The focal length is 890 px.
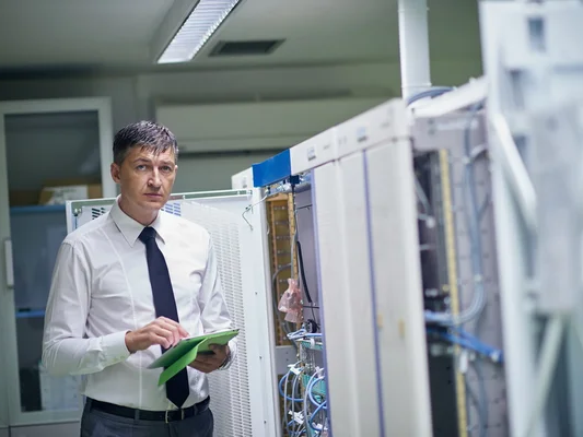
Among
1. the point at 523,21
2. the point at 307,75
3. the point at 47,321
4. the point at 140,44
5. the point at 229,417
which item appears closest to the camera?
the point at 523,21

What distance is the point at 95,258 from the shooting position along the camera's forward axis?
2845 millimetres

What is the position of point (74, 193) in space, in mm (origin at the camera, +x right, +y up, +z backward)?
(-1318, 150, -5396)

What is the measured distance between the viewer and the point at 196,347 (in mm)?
2556

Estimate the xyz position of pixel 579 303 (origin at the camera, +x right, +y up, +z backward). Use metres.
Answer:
(0.52, -0.15, -1.61)

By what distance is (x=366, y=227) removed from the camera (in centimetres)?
214

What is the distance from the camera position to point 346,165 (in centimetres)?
228

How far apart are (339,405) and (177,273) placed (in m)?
0.79

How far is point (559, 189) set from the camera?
1.61m

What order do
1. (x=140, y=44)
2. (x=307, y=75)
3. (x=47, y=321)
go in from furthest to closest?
(x=307, y=75), (x=140, y=44), (x=47, y=321)

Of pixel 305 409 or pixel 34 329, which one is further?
pixel 34 329

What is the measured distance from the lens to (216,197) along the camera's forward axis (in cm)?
342

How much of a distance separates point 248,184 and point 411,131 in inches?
63.6

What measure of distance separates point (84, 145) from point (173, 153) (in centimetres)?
287

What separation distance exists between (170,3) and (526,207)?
288 centimetres

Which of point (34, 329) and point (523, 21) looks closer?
point (523, 21)

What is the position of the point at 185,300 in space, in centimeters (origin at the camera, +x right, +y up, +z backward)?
(-35, -28, -296)

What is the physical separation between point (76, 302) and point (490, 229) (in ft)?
4.45

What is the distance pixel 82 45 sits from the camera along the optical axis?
4.96 meters

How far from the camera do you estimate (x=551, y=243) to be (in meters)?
1.63

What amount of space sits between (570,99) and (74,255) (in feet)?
5.61

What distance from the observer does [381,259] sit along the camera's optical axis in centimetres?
206

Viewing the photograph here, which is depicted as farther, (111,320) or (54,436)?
(54,436)
